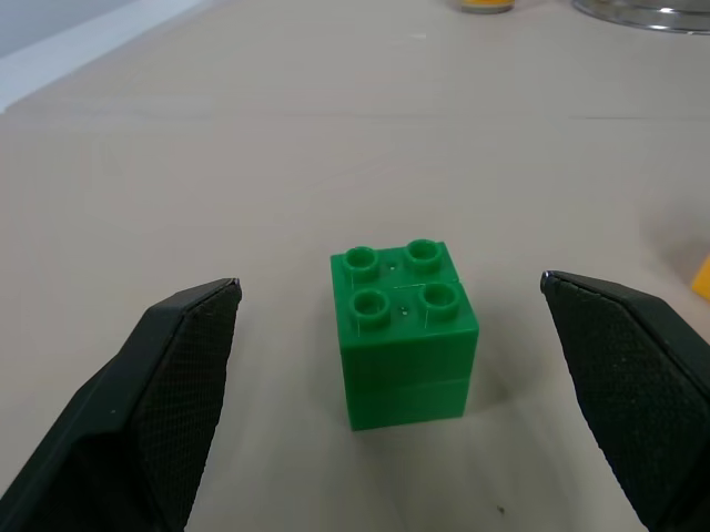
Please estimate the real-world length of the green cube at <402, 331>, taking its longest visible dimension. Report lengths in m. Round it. 0.05 metres or so.
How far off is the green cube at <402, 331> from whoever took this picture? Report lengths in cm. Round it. The depth is 10 centimetres.
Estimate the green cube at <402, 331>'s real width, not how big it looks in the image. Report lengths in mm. 32 millimetres
